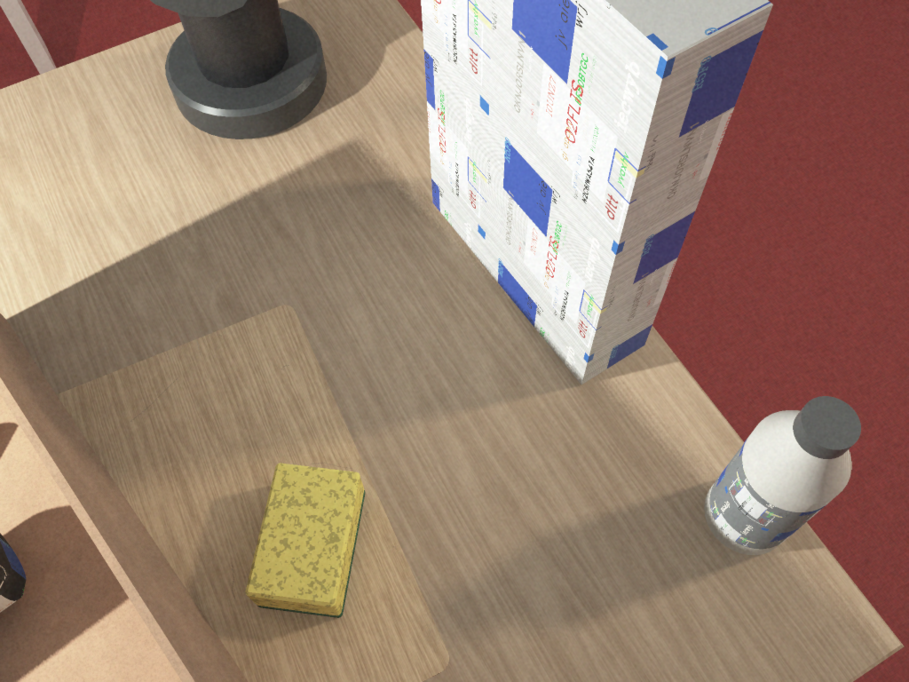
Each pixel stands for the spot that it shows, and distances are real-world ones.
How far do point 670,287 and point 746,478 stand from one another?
1.07 meters

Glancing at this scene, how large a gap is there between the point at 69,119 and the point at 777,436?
0.64m

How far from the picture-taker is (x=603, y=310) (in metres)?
0.53

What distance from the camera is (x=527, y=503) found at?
1.896 ft

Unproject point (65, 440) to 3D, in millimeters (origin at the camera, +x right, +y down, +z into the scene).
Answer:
(-229, 58, 503)

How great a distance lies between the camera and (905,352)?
1.46 meters

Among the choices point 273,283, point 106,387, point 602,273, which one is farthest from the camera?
point 273,283

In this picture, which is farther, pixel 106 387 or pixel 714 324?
pixel 714 324

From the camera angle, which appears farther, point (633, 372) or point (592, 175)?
point (633, 372)

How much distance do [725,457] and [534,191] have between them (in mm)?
231

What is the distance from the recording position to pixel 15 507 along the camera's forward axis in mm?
579

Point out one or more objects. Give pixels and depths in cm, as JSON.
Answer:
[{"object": "box", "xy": [581, 149], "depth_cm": 44.9}, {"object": "bottle", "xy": [783, 475], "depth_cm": 46.3}]

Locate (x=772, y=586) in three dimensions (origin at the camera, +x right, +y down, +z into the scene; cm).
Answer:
(20.4, 15.8, 54.9)

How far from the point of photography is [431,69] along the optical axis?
56.6cm

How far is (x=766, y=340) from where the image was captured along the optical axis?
4.821 ft

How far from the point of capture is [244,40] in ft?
2.23

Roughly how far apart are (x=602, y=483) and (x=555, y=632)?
105 mm

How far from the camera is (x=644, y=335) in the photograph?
616mm
